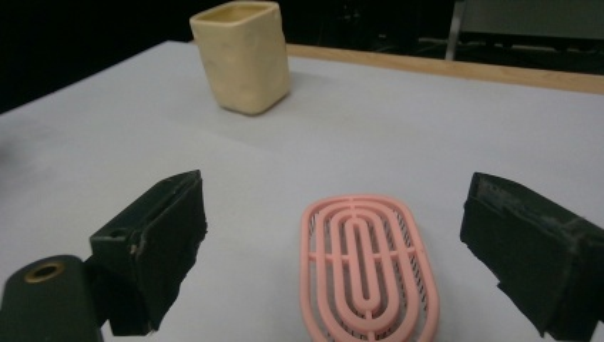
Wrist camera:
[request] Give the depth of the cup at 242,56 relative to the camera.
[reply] 32.7 cm.
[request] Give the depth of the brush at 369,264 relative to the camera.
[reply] 17.7 cm.
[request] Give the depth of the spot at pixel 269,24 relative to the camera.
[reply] 33.6 cm.
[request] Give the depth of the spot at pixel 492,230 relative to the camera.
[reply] 8.2 cm.
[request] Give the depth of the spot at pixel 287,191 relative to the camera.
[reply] 27.6 cm.
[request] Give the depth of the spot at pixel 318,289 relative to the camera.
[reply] 16.9 cm.
